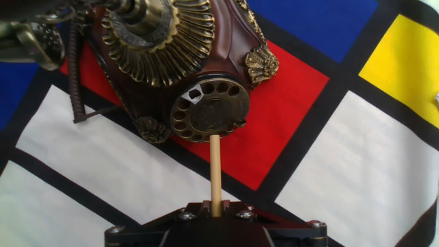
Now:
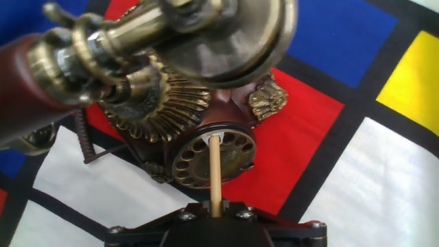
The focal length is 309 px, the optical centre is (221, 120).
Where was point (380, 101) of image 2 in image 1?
[362, 77]
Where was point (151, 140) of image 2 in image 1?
[152, 84]
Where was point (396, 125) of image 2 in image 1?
[375, 100]
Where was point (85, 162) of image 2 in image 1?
[74, 121]
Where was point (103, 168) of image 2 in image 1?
[92, 130]
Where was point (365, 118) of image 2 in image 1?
[348, 91]
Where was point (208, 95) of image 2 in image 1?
[210, 44]
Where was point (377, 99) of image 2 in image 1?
[359, 75]
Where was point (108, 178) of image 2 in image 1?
[96, 141]
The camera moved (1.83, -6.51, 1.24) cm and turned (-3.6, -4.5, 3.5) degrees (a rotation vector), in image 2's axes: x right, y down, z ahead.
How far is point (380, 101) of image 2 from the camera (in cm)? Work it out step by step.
In image 1: (362, 77)
Lens distortion: small
With the camera's turn undone = (362, 77) rotated by (3.6, 4.5, -3.5) degrees = (391, 45)
Disparity in y = 45 - 101 = -56 px
Pixels from centre = 45 - 120 = -75 px
Depth = (focal length * move down - pixels from centre * move ahead) / disparity = (309 * (-6.51) - (-75) * 1.24) / (-56) = (-2011.59 - (-93)) / (-56) = -1918.59 / (-56) = 34.3 cm
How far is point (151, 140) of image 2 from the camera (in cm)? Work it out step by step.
In image 1: (152, 84)
Lens distortion: small
With the camera's turn undone = (152, 84) rotated by (3.6, 4.5, -3.5) degrees = (174, 68)
Disparity in y = 68 - 140 = -72 px
Pixels from centre = 68 - 120 = -52 px
Depth = (focal length * move down - pixels from centre * move ahead) / disparity = (309 * (-6.51) - (-52) * 1.24) / (-72) = (-2011.59 - (-64.48)) / (-72) = -1947.11 / (-72) = 27.0 cm
